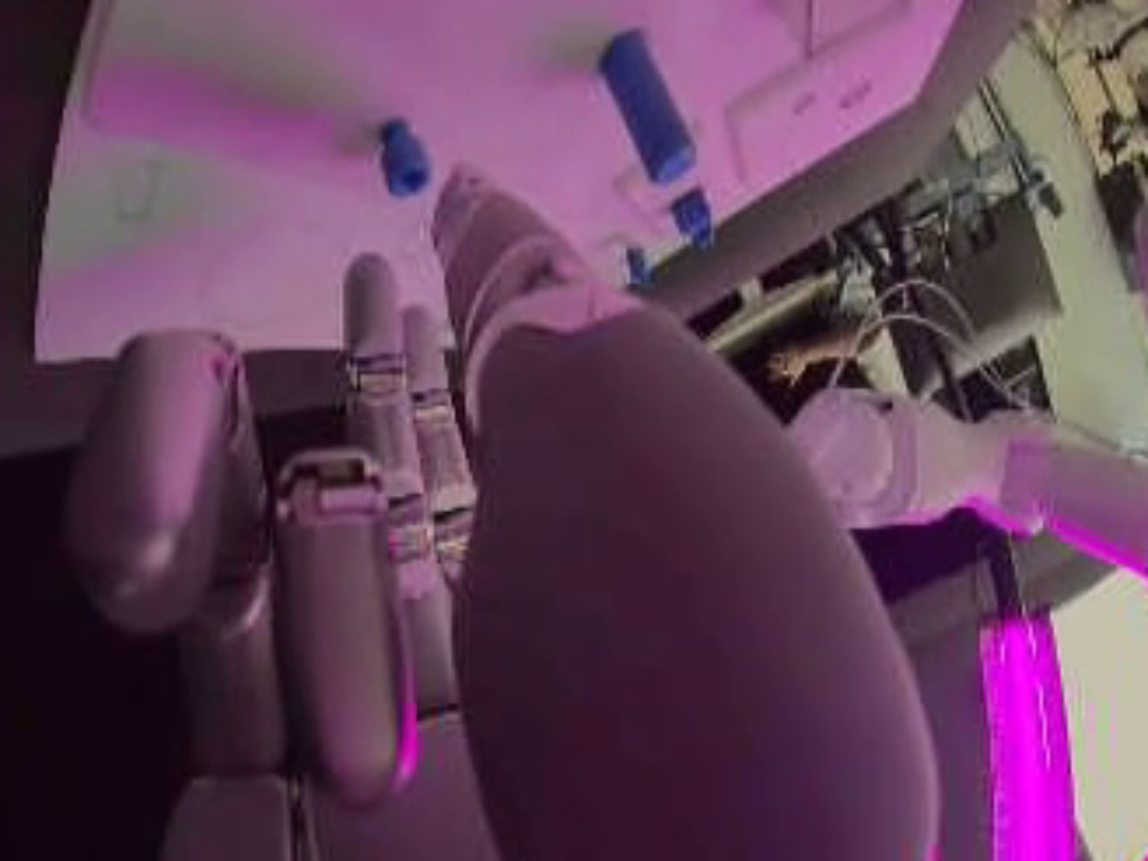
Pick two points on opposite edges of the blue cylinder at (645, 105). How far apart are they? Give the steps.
Real size ≈ 4.2 cm
Edge pixels: (615, 41), (678, 174)
Size in the image = √((678 − 615)² + (174 − 41)²) = 147 px
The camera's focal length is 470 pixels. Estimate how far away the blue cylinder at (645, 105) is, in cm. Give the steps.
Depth = focal length × real size / size in the image = 470 × 4.2 / 147 = 13.4 cm
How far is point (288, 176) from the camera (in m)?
0.129
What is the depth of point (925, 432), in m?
0.376
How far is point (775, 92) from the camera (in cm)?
19.6
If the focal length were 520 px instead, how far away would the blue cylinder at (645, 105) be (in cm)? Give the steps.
Depth = focal length × real size / size in the image = 520 × 4.2 / 147 = 14.9 cm
